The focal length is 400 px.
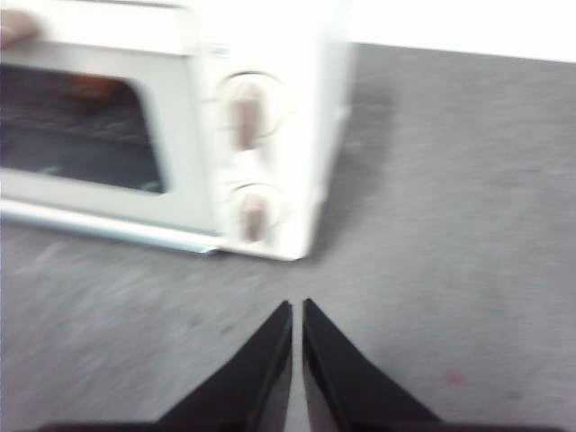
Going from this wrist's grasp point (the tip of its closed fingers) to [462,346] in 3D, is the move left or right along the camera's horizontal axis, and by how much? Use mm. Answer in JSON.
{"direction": "right", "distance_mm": 116}

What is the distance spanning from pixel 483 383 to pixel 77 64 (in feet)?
1.036

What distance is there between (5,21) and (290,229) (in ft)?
0.636

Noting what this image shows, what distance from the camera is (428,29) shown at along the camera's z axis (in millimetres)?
621

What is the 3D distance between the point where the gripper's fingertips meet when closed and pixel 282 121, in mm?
126

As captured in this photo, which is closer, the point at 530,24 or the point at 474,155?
the point at 474,155

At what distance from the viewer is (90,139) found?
0.886 feet

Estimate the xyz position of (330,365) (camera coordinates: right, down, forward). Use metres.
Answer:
(0.007, 0.030, 0.081)

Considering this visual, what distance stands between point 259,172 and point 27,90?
0.153 metres

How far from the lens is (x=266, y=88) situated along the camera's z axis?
207mm

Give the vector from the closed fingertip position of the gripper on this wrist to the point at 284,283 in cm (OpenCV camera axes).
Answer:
(-0.9, 2.5, 20.0)

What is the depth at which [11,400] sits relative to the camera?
25.5cm

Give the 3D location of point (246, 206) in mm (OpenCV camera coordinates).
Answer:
(-31, -5, 254)

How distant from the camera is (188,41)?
200 millimetres

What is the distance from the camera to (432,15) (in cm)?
60.8

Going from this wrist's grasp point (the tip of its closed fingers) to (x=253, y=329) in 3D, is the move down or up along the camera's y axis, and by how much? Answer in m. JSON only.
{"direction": "down", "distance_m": 0.054}

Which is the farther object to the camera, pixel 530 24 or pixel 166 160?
pixel 530 24

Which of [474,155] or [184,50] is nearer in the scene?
[184,50]

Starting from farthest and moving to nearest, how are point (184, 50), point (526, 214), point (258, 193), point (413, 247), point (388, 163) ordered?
point (388, 163), point (526, 214), point (413, 247), point (258, 193), point (184, 50)

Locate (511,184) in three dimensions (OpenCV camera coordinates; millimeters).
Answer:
(218, -30, 411)

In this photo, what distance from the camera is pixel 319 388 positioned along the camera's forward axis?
0.280ft

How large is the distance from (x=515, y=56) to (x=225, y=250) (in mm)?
557

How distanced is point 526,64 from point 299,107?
21.50 inches

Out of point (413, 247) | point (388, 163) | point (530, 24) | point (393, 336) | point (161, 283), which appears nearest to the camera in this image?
point (393, 336)

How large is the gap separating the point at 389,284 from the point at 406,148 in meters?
0.191

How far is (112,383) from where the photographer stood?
265 millimetres

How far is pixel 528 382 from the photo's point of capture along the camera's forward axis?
270 millimetres
